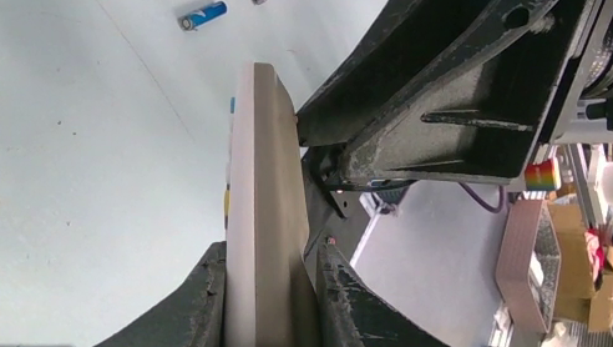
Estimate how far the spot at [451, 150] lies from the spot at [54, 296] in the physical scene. ~240 millimetres
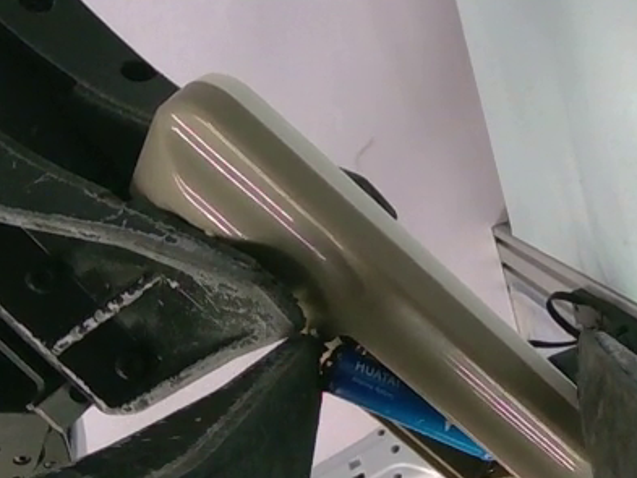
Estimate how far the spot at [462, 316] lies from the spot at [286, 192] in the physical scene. ~41 millimetres
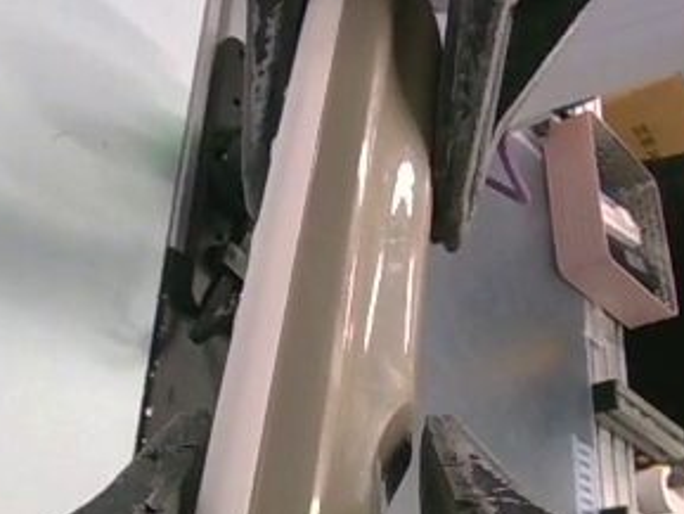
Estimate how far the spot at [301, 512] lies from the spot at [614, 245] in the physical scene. ~959 millimetres
